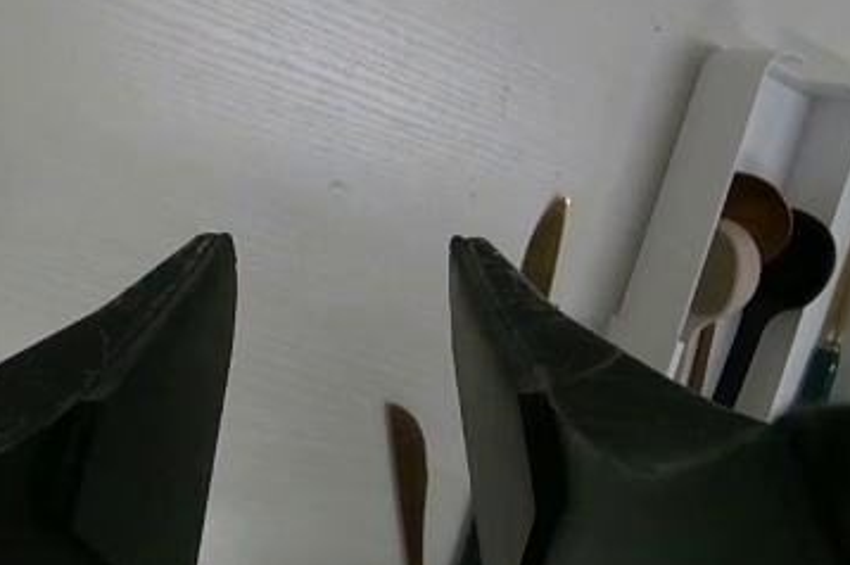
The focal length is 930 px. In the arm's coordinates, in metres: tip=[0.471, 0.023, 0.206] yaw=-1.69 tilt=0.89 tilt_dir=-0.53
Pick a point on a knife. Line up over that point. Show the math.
Knife: at (547, 229)
Where the gripper would land: (109, 154)
Gap right in the image ≈ 0.185 m
Gap up in the image ≈ -0.041 m
Image right, in the arm's axes = (cos(yaw), sin(yaw)) = (cos(-1.69), sin(-1.69)) = (-0.119, -0.993)
Image up, in the arm's axes = (-sin(yaw), cos(yaw)) = (0.993, -0.119)
Move = gap right · image right + gap up · image up = 0.185 · (-0.119, -0.993) + (-0.041) · (0.993, -0.119) = (-0.063, -0.179) m
New position = tip + move = (0.471, 0.023) + (-0.063, -0.179) = (0.408, -0.156) m
Distance to move = √((-0.063)² + (-0.179)²) = 0.190 m
Lined up to begin with (within 0.02 m)? 0.190 ≥ 0.02, so no
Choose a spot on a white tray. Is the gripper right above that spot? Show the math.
White tray: at (784, 117)
Where the gripper would land: (109, 154)
Gap right in the image ≈ 0.324 m
Gap up in the image ≈ 0.003 m
Image right, in the arm's axes = (cos(yaw), sin(yaw)) = (cos(-1.69), sin(-1.69)) = (-0.119, -0.993)
Image up, in the arm's axes = (-sin(yaw), cos(yaw)) = (0.993, -0.119)
Move = gap right · image right + gap up · image up = 0.324 · (-0.119, -0.993) + 0.003 · (0.993, -0.119) = (-0.036, -0.322) m
New position = tip + move = (0.471, 0.023) + (-0.036, -0.322) = (0.435, -0.299) m
Distance to move = √((-0.036)² + (-0.322)²) = 0.324 m
Lined up (within 0.02 m)? 0.324 ≥ 0.02, so no
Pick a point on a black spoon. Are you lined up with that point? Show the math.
Black spoon: at (796, 276)
Where the gripper would land: (109, 154)
Gap right in the image ≈ 0.297 m
Gap up in the image ≈ -0.067 m
Image right, in the arm's axes = (cos(yaw), sin(yaw)) = (cos(-1.69), sin(-1.69)) = (-0.119, -0.993)
Image up, in the arm's axes = (-sin(yaw), cos(yaw)) = (0.993, -0.119)
Move = gap right · image right + gap up · image up = 0.297 · (-0.119, -0.993) + (-0.067) · (0.993, -0.119) = (-0.102, -0.287) m
New position = tip + move = (0.471, 0.023) + (-0.102, -0.287) = (0.369, -0.264) m
Distance to move = √((-0.102)² + (-0.287)²) = 0.305 m
Lined up (within 0.02 m)? 0.305 ≥ 0.02, so no
